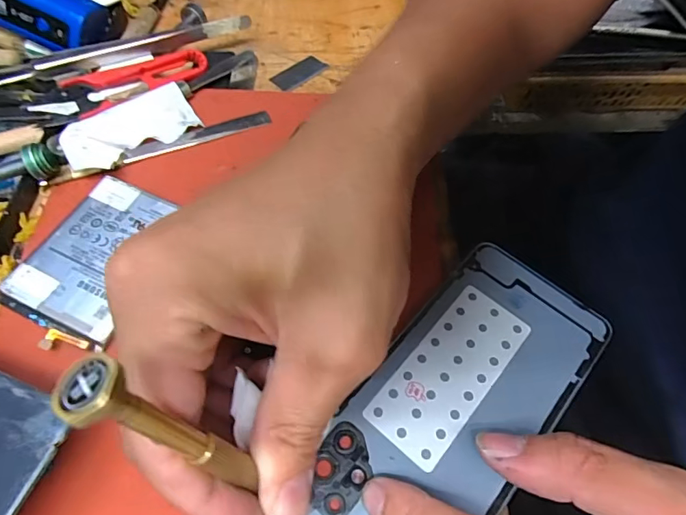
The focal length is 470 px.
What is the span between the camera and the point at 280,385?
14.3 centimetres

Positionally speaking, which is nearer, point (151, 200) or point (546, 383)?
point (546, 383)

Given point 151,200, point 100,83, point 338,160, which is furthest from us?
point 100,83

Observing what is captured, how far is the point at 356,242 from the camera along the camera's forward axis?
0.430 feet

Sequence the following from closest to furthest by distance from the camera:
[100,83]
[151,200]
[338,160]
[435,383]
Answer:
[338,160] → [435,383] → [151,200] → [100,83]

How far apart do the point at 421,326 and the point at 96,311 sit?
0.145 m

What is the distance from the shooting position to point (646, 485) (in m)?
0.153

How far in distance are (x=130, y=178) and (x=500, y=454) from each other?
221mm

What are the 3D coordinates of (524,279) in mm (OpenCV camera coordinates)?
(87, 10, 228)

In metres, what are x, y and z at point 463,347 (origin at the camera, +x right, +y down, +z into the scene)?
(0.053, 0.040, 0.210)

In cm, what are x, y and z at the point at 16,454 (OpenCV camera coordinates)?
(-10.6, 6.4, 15.3)

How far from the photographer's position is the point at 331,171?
0.449 ft

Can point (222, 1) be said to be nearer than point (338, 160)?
No

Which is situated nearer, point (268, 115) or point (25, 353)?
point (25, 353)

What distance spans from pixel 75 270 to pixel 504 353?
199 millimetres

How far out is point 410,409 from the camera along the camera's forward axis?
0.195 m

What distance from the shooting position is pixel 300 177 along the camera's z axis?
5.33 inches

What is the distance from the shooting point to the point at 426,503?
158 mm

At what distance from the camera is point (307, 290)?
0.129m

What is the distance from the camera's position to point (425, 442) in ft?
0.620

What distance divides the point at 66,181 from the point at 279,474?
199 millimetres

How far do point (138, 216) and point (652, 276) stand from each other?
0.300 m
